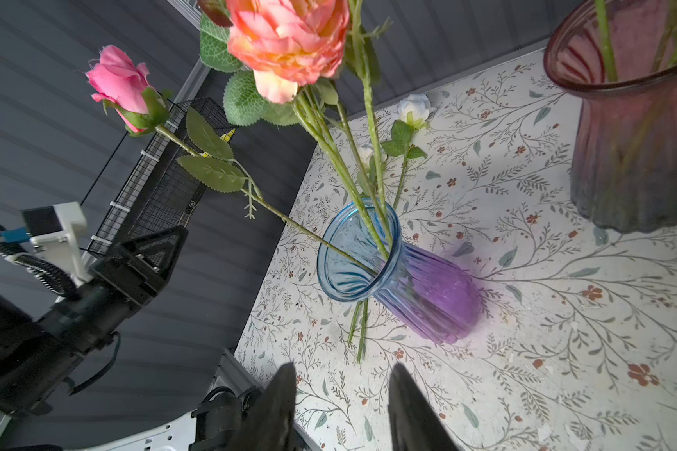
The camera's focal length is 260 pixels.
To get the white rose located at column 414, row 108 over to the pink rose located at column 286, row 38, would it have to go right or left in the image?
left
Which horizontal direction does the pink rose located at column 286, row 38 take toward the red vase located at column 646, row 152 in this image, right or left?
right
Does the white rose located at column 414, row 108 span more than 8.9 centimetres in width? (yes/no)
no
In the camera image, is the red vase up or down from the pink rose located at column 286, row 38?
down
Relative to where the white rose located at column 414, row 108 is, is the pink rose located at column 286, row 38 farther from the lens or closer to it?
closer
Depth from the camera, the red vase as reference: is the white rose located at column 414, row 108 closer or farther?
farther
